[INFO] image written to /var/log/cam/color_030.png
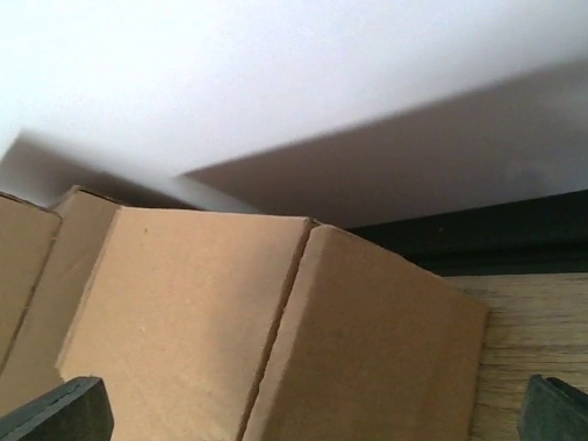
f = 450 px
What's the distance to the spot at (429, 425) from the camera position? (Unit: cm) 14.0 centimetres
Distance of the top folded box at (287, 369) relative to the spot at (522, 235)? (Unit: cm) 13.3 centimetres
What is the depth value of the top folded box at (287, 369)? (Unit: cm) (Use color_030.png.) 9.6 centimetres
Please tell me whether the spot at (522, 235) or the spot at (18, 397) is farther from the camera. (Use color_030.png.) The spot at (18, 397)
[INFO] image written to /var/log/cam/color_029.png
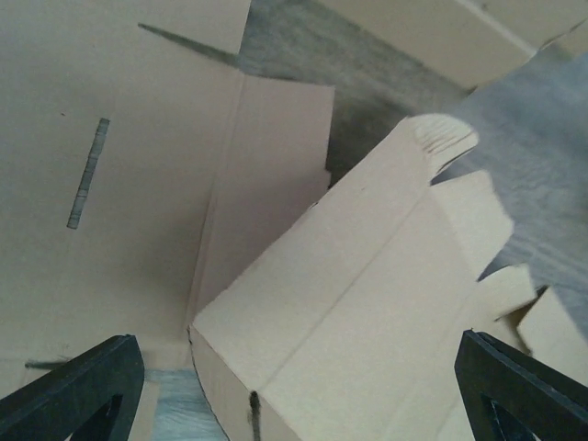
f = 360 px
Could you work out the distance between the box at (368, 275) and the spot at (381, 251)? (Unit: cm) 1.7 centimetres
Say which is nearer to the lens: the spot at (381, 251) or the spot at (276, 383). The spot at (276, 383)
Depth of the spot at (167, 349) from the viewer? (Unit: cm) 18.0 centimetres
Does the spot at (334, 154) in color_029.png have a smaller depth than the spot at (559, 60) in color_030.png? No
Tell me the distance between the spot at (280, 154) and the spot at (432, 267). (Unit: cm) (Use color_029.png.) 12.8 centimetres
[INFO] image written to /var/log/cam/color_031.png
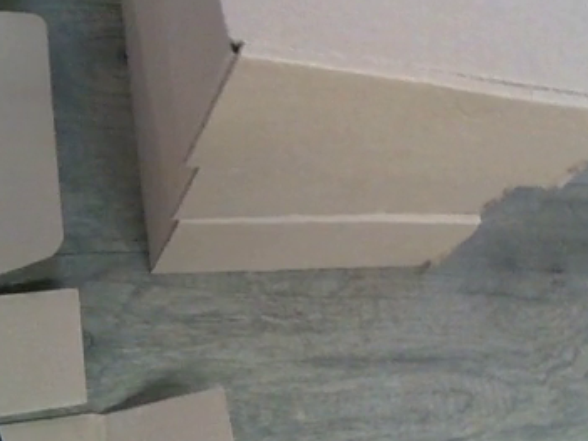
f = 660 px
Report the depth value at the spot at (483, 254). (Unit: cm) 45.1 centimetres
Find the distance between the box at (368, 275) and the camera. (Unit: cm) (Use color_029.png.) 20.6 centimetres
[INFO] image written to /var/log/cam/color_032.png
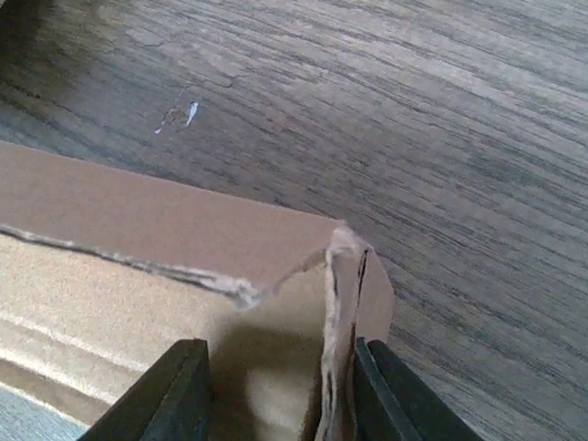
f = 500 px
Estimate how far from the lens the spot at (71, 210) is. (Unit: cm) 10.5 centimetres
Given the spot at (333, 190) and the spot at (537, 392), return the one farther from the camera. The spot at (333, 190)
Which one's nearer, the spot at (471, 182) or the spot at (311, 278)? The spot at (311, 278)
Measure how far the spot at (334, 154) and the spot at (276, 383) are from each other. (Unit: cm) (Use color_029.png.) 15.3 centimetres
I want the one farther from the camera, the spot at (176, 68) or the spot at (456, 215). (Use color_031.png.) The spot at (456, 215)
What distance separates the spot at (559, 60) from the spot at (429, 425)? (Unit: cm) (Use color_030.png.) 11.2 centimetres
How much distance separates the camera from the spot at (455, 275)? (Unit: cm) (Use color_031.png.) 43.3 centimetres
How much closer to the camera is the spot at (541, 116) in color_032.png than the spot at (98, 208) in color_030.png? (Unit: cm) 9.1 centimetres
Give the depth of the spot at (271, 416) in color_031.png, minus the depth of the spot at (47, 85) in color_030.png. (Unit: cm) 15.3 centimetres
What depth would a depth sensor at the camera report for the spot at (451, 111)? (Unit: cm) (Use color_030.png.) 14.2 centimetres
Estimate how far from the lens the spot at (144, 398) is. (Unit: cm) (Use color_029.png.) 17.4 centimetres
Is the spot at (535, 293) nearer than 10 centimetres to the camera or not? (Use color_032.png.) No
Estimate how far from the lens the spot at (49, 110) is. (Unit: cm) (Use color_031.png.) 35.4 centimetres
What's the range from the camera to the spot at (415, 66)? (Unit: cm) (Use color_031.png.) 22.1 centimetres
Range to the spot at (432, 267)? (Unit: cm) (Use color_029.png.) 24.3 centimetres
